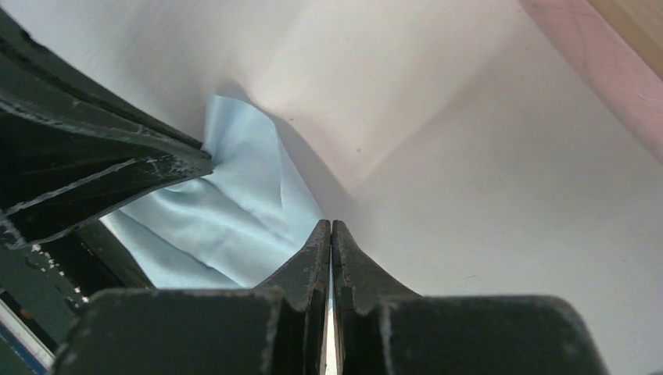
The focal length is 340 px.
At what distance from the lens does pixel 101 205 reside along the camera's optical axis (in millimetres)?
145

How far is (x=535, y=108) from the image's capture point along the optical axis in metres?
0.15

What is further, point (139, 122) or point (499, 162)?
point (499, 162)

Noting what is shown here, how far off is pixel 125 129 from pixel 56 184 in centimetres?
3.2

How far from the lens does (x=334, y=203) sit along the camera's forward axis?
17.3 cm

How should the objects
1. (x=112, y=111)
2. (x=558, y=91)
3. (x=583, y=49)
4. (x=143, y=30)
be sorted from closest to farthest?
(x=583, y=49) < (x=112, y=111) < (x=558, y=91) < (x=143, y=30)

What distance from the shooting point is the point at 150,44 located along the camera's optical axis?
17.8 cm

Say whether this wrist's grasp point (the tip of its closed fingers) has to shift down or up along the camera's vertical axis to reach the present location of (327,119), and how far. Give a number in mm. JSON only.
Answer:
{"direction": "up", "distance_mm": 52}

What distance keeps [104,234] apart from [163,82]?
0.337ft

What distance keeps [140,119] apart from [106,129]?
0.88 inches

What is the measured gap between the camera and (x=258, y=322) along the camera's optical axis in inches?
1.25

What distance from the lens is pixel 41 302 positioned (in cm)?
20.4

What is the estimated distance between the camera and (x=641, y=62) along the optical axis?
10.1 cm

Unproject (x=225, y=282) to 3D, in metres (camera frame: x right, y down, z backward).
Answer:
(-0.060, 0.052, -0.184)

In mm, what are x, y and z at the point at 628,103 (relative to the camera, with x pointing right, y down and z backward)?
(94, -27, -107)

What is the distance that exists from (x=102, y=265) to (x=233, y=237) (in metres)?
0.10

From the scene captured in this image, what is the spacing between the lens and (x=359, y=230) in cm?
17.3

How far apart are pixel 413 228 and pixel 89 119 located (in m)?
0.14

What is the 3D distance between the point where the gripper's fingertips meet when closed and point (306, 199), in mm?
26

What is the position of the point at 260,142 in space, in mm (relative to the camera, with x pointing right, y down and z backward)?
(-38, -23, -171)

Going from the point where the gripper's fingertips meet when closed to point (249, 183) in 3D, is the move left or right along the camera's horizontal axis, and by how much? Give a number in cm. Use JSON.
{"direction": "left", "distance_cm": 4.2}

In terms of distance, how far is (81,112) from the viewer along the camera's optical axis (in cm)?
11.2

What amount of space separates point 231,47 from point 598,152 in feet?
0.60

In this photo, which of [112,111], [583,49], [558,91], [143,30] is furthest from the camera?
[143,30]

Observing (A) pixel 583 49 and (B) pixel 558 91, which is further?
(B) pixel 558 91

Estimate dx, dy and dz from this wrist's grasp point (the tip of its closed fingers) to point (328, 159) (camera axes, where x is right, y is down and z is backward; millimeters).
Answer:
(-1, -31, -21)

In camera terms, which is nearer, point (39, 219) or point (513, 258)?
point (39, 219)
